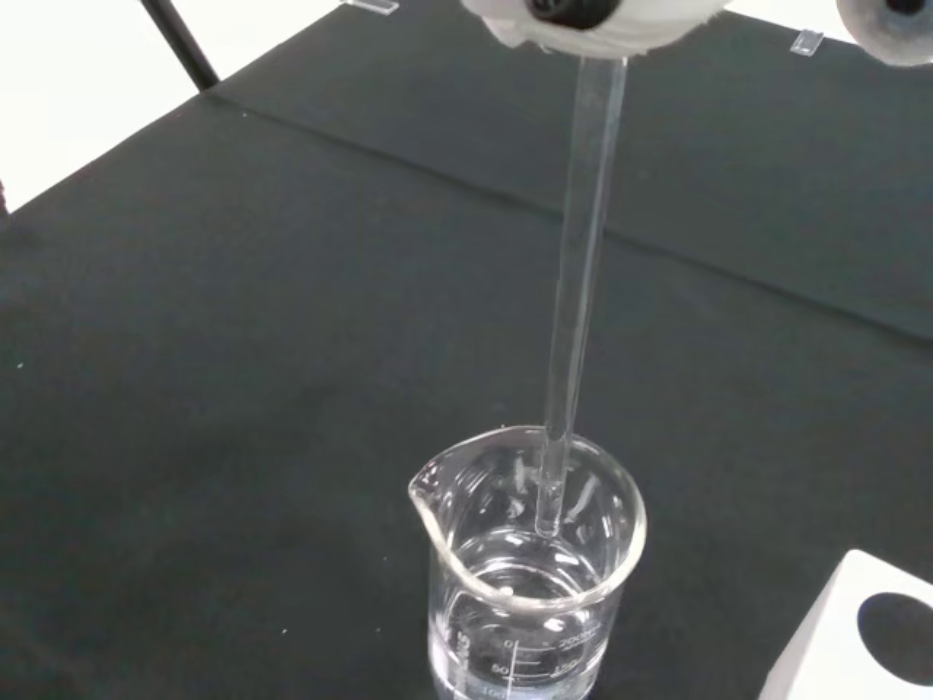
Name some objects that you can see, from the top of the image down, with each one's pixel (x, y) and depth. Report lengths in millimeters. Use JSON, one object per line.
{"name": "clear glass beaker", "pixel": [516, 613], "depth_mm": 263}
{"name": "white box with hole", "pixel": [868, 633], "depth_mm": 268}

